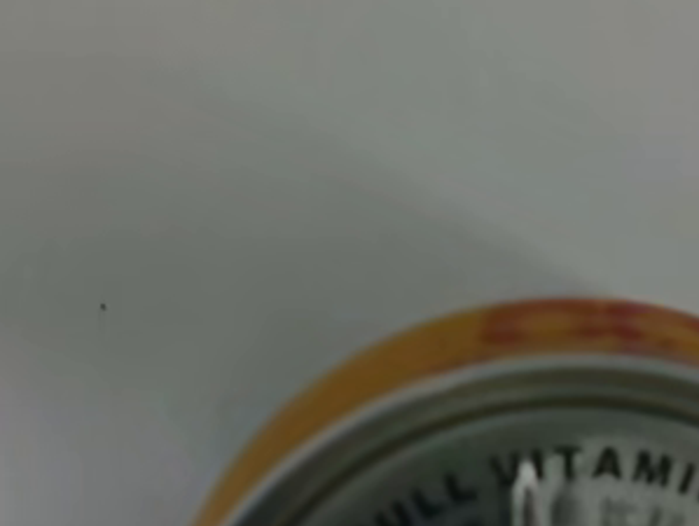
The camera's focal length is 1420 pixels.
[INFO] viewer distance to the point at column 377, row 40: 18.4 centimetres
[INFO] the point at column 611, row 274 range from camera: 17.9 centimetres
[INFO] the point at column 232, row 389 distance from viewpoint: 18.2 centimetres
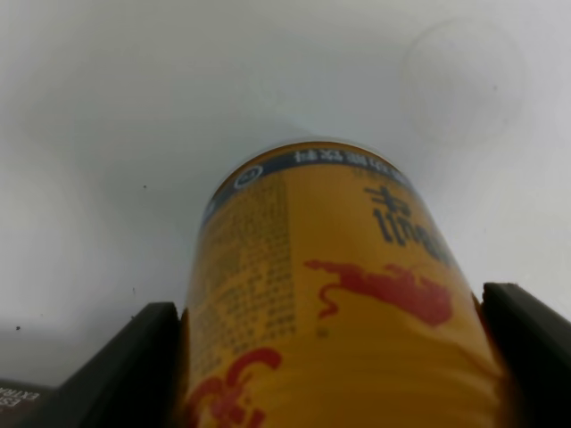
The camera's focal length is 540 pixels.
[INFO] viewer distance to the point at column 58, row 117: 17.7 centimetres
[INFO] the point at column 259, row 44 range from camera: 17.6 centimetres
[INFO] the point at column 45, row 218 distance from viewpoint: 17.8 centimetres
